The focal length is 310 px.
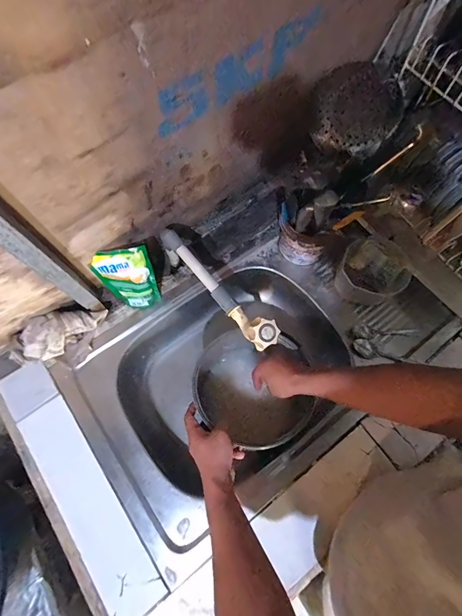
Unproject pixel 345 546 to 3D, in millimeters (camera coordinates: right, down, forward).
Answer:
(137, 285, 375)

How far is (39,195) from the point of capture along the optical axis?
1.329 feet

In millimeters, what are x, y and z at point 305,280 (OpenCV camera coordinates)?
(177, -66, 746)

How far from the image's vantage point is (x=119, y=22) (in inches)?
11.91

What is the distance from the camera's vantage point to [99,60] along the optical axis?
31.8 cm

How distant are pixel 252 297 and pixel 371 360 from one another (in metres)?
0.326

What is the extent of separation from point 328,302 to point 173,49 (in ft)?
1.777

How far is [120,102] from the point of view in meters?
0.369

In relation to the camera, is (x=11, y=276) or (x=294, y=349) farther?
(x=294, y=349)

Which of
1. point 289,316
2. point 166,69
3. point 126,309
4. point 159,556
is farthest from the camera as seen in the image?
point 289,316

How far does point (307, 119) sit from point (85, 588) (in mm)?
899

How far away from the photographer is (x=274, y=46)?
0.451 metres

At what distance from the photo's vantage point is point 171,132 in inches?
18.23

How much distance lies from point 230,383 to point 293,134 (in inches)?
20.67

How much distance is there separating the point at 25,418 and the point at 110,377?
176mm

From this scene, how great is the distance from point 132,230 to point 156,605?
64.5cm

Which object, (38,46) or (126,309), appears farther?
(126,309)

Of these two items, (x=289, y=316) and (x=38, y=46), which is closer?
(x=38, y=46)

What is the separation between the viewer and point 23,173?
368 mm

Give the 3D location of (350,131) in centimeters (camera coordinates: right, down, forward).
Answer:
(21.3, -31.6, 56.0)

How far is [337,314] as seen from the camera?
0.712 meters

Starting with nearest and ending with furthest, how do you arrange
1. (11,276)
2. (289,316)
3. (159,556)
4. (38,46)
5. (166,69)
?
(38,46) → (166,69) → (11,276) → (159,556) → (289,316)

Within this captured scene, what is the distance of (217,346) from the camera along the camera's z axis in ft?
2.394
